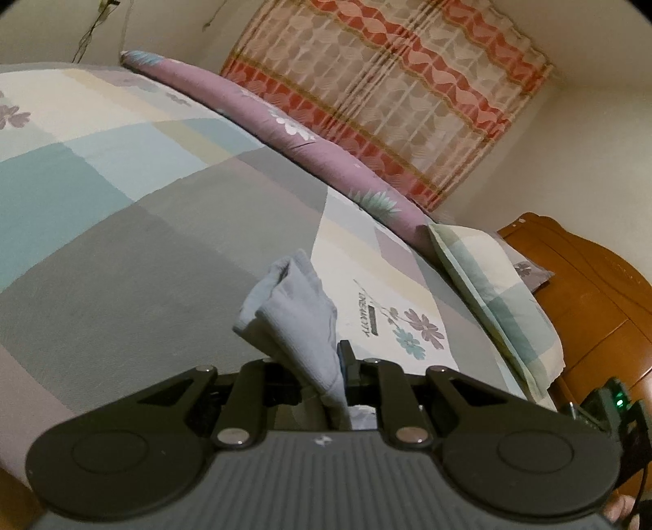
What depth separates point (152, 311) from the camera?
0.732 ft

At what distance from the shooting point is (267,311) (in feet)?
0.288

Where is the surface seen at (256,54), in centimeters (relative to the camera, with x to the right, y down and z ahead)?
(-56.8, -186.8, 202.4)

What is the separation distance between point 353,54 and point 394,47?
355 millimetres

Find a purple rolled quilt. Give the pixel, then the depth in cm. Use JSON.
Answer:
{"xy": [326, 155], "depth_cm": 94.3}

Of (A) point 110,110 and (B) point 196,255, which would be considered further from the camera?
(A) point 110,110

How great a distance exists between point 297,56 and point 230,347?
2.585 meters

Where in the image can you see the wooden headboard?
(591, 294)

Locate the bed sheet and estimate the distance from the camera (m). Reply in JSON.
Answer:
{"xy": [122, 228], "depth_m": 0.262}

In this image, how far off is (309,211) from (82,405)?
57.1 centimetres

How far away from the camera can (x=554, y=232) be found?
141.8cm

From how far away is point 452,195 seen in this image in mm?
2632

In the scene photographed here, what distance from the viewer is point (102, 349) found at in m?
0.170

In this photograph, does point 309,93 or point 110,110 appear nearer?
point 110,110

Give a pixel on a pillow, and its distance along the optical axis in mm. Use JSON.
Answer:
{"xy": [489, 294], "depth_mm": 859}

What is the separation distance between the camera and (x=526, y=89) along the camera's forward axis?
1970mm

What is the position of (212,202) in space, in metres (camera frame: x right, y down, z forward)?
(-0.163, -0.108, 0.417)

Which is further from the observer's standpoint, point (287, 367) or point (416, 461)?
point (287, 367)

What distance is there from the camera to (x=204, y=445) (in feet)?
0.179

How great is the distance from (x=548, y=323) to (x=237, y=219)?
0.969m

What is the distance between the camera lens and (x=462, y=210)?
2.659 meters

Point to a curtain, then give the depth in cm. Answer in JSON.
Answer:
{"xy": [387, 94], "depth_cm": 217.9}
